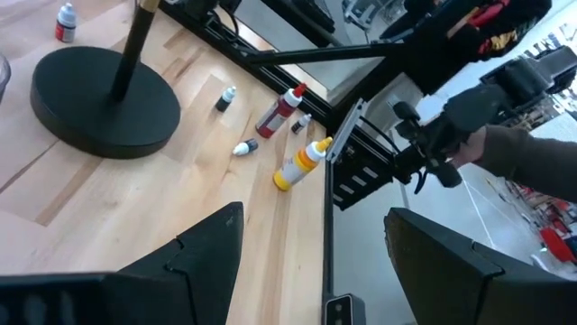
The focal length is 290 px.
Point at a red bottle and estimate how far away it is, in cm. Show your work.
Pixel: (283, 107)
Endpoints: (259, 134), (305, 84)
Size in pixels = sqrt((305 - 259)^2 + (134 - 84)^2) = 68 px
True size ≈ 11.7 cm
Distance from the camera = focal length * true size / size in pixels = 290 * 11.7 / 68 = 49.9 cm
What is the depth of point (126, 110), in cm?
33.8
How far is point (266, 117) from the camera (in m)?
0.497
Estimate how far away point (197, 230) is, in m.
0.079
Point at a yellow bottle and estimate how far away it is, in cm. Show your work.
Pixel: (301, 163)
Endpoints: (297, 153), (311, 170)
Size in pixels = sqrt((311 - 297)^2 + (170 - 153)^2) = 22 px
True size ≈ 3.2 cm
Distance from the camera = focal length * true size / size in pixels = 290 * 3.2 / 22 = 42.2 cm
